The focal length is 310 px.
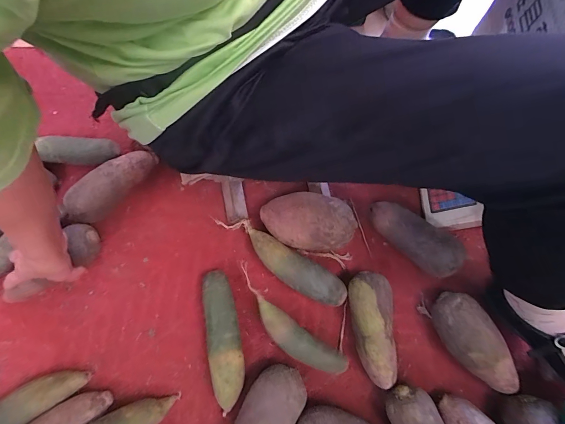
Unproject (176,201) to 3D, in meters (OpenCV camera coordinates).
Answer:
(-0.207, -0.020, 0.605)

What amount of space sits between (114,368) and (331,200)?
45.5 centimetres

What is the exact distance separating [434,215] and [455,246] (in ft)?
0.276

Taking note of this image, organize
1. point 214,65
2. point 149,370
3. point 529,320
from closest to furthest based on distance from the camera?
point 214,65
point 529,320
point 149,370

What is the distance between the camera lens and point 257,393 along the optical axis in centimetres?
45.8

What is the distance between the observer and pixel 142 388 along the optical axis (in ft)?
1.663

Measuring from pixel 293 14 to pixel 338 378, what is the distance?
0.512 meters

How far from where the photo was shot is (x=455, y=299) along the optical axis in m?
0.487

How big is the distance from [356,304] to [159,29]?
17.24 inches

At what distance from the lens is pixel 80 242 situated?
20.14 inches

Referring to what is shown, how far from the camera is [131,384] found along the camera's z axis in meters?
0.507

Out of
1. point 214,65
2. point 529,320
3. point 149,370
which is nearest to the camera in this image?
point 214,65

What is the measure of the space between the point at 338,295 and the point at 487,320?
0.731 ft

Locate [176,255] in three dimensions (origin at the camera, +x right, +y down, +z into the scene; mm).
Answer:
(-194, 80, 571)

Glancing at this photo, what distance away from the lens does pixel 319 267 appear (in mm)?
518

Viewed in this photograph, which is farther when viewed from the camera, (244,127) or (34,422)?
(34,422)

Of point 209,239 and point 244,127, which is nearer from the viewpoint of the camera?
point 244,127

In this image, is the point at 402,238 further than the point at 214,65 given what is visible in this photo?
Yes

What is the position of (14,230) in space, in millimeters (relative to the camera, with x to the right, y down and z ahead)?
(-315, 22, 364)

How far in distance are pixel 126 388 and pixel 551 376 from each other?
66.5 centimetres

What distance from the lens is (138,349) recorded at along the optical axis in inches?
20.72

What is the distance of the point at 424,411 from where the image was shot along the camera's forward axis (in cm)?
43.9

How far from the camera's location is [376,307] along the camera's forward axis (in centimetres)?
48.4
